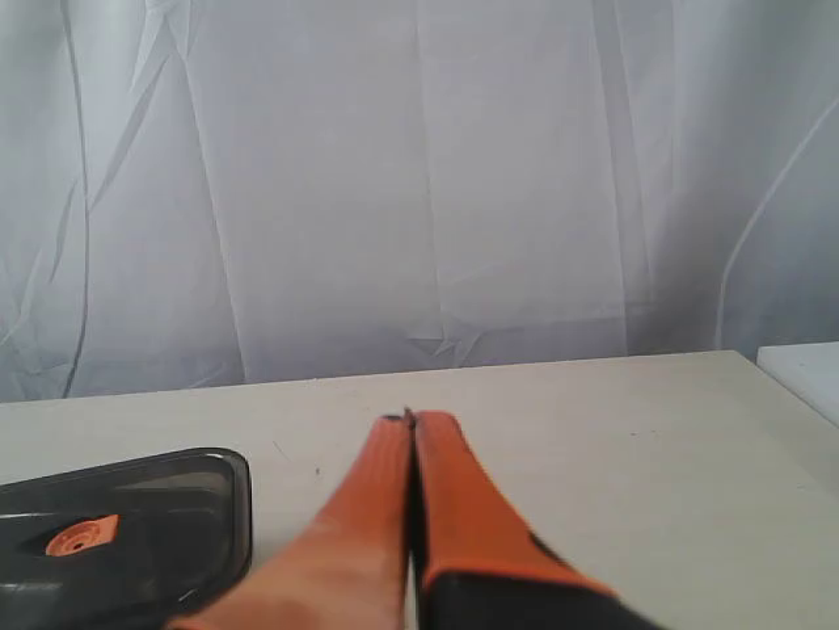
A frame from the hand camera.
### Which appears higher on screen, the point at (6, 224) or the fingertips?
the point at (6, 224)

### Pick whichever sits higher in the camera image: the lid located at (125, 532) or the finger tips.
the finger tips

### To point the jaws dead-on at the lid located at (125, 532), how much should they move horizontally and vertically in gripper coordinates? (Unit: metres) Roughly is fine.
0.17 to the left; 0.19 down

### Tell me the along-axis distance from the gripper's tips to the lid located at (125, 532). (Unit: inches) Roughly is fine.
8

